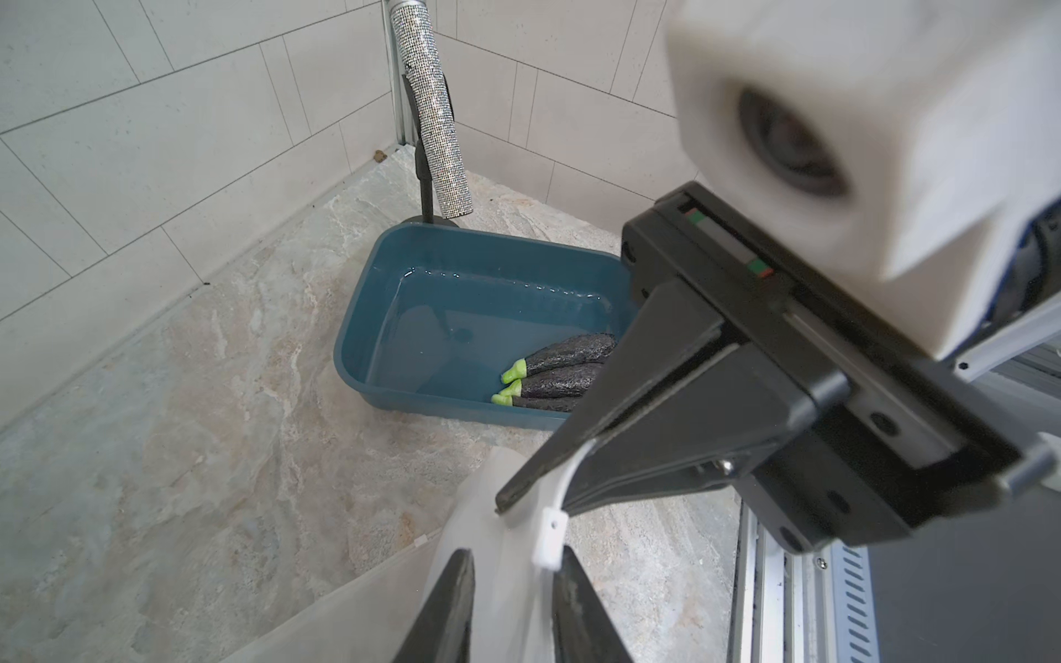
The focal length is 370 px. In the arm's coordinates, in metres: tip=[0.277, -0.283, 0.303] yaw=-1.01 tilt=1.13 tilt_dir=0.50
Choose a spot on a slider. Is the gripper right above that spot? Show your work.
Slider: pixel (548, 526)
Going straight down, the gripper lands at: (516, 557)
Offset right in the image ≈ 0.007 m
Offset up in the image ≈ 0.005 m
Image right, in the arm's axes = (cos(yaw), sin(yaw)) = (cos(-1.01), sin(-1.01)) = (0.532, -0.847)
Image up, in the arm's axes = (-sin(yaw), cos(yaw)) = (0.847, 0.532)
Move = offset right * image right + offset up * image up = 0.007 * (0.532, -0.847) + 0.005 * (0.847, 0.532) = (0.008, -0.003) m
New position = tip + move = (0.277, -0.283) + (0.008, -0.003) = (0.285, -0.286) m
Distance to move = sqrt(0.008^2 + (-0.003)^2) = 0.009 m
Lined up (within 0.02 m)? 0.009 < 0.02, so yes
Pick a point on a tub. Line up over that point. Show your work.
Tub: pixel (368, 321)
Going straight down, the gripper lands at: (516, 557)
Offset right in the image ≈ -0.147 m
Offset up in the image ≈ 0.278 m
Image right, in the arm's axes = (cos(yaw), sin(yaw)) = (cos(-1.01), sin(-1.01)) = (0.532, -0.847)
Image up, in the arm's axes = (-sin(yaw), cos(yaw)) = (0.847, 0.532)
Move = offset right * image right + offset up * image up = -0.147 * (0.532, -0.847) + 0.278 * (0.847, 0.532) = (0.157, 0.272) m
New position = tip + move = (0.277, -0.283) + (0.157, 0.272) = (0.434, -0.011) m
Distance to move = sqrt(0.157^2 + 0.272^2) = 0.314 m
Lined up to begin with (within 0.02 m)? 0.314 >= 0.02, so no
